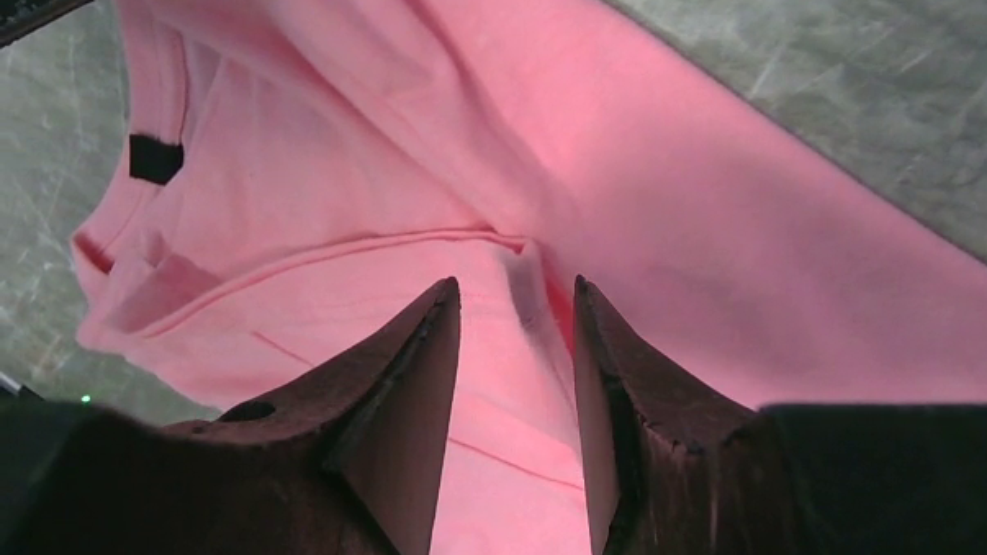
(1) Fingertips to the pink cloth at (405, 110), what's the distance?
Solution: Approximately 5.3 centimeters.
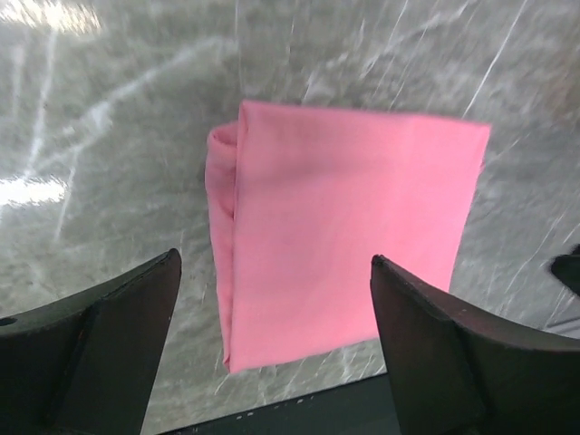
(2) Fingertips to the pink cloth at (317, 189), what's the distance?
Solution: Approximately 11.8 centimeters.
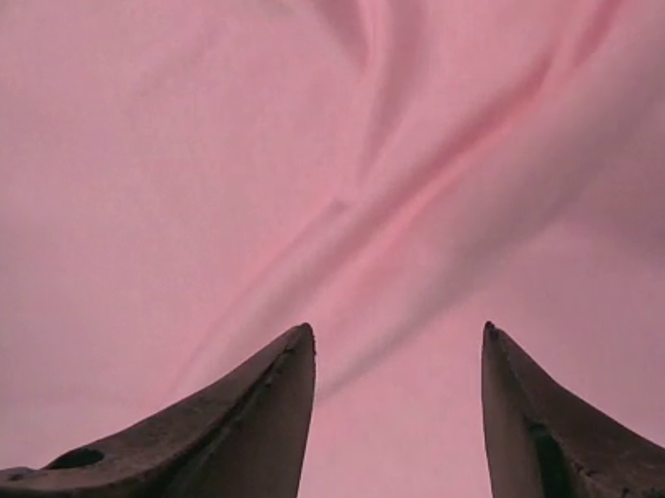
(3) Fingertips to the pink cloth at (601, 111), what's the distance?
Solution: Approximately 8.1 centimeters.
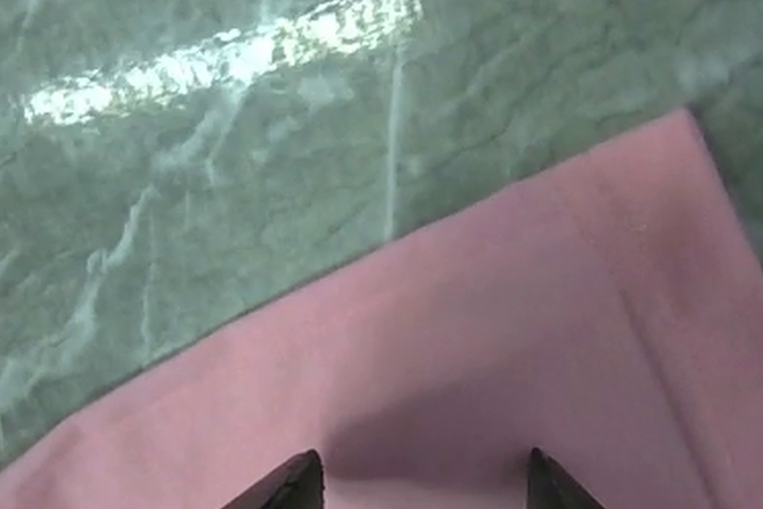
(4) Fingertips to the pink cloth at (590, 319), what's the distance?
Solution: Approximately 4.2 centimeters.
